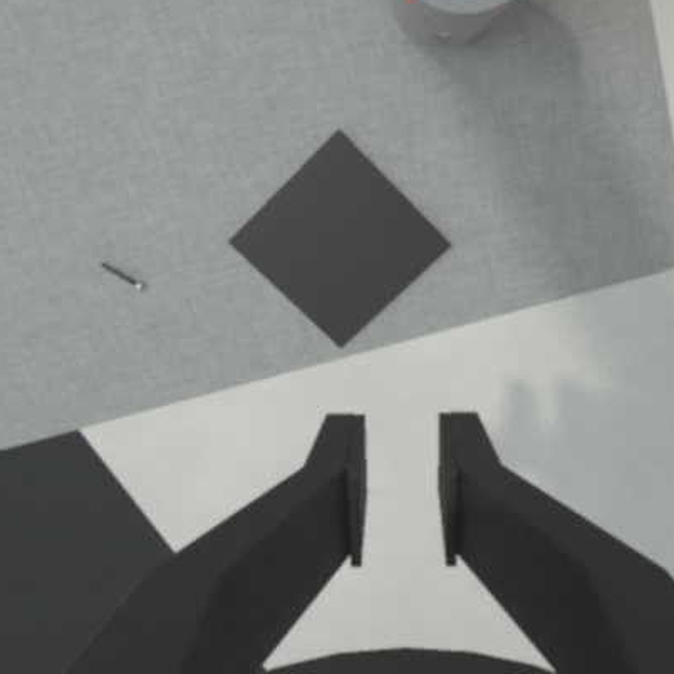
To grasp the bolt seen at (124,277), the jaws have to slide left.
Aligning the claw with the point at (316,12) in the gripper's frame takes 4 cm left and 12 cm up.
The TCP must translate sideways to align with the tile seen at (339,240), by 3 cm left.
